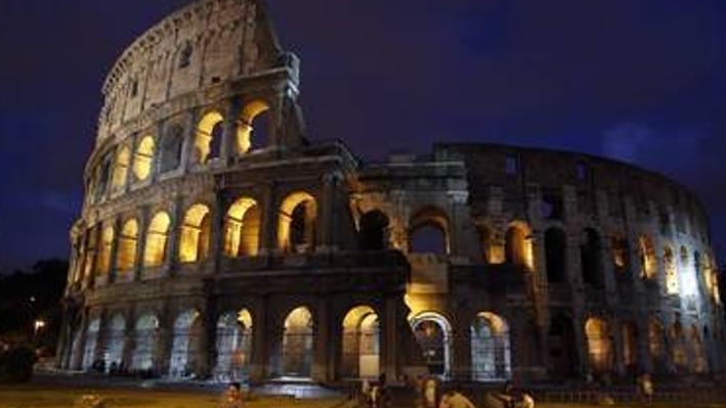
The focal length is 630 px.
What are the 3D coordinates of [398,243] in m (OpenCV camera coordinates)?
(1.81, 2.01, 31.60)

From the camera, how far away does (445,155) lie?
3384cm

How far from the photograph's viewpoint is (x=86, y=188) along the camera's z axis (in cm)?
4494

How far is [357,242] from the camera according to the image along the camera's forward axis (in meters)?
28.7

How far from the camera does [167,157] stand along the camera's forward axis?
35718mm

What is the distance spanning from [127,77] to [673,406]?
119 ft

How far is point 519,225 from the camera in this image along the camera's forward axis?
1371 inches

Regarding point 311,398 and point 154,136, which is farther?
point 154,136

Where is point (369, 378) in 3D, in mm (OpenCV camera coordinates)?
(276, 7518, 27111)

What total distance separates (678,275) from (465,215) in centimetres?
1747

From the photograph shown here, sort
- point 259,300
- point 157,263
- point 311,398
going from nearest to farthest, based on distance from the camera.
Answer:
1. point 311,398
2. point 259,300
3. point 157,263

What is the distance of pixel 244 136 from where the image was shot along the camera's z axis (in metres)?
33.2

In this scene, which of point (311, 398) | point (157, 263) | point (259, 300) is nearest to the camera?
point (311, 398)

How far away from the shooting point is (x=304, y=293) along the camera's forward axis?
27384 millimetres

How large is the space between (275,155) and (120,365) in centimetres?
1301

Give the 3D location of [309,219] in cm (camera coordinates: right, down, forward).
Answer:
(-267, 77, 3181)

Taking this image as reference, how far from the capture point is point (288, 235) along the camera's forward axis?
30.4 m

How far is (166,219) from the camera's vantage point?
3419cm

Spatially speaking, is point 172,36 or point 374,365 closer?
point 374,365

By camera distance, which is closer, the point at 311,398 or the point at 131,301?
the point at 311,398

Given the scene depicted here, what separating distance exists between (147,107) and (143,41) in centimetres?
527

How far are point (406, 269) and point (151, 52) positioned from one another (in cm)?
2332

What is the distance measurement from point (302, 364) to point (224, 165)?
418 inches
